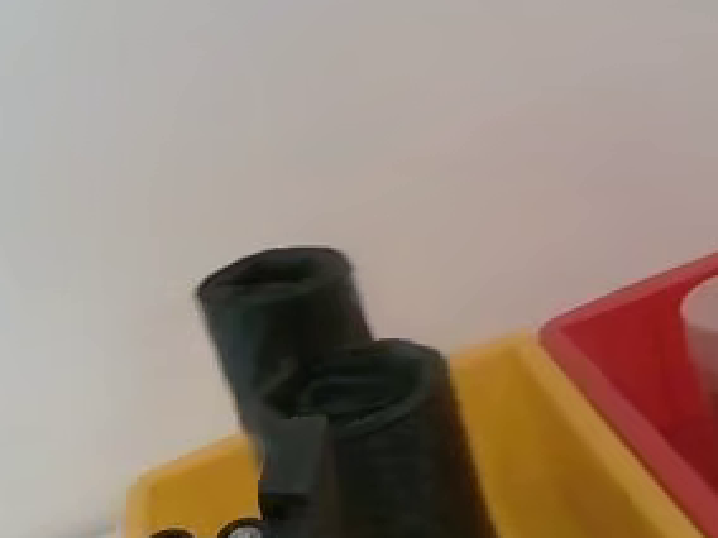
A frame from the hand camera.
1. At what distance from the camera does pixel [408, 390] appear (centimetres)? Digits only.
22.2
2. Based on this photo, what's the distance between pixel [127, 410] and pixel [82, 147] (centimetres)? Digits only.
12.8
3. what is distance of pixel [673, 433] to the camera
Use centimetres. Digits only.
44.1
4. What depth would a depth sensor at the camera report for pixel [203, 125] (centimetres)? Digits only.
46.9
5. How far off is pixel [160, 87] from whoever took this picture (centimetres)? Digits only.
46.1
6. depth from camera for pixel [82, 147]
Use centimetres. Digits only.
46.2
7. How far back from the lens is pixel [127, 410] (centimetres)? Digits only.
50.2
